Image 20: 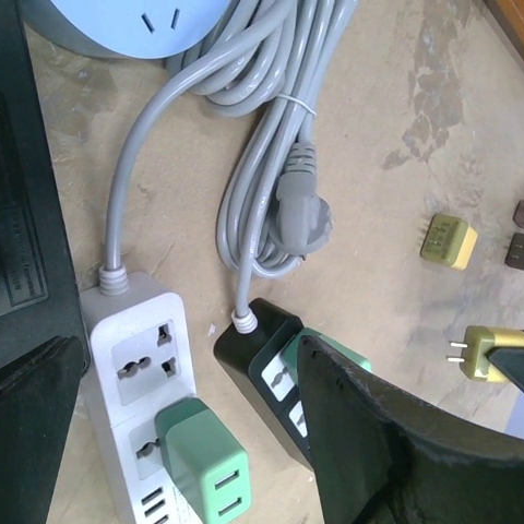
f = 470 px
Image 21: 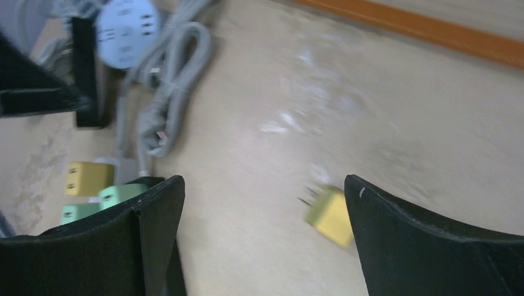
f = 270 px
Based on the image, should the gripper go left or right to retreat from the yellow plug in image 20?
left
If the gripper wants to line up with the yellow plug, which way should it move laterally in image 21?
left
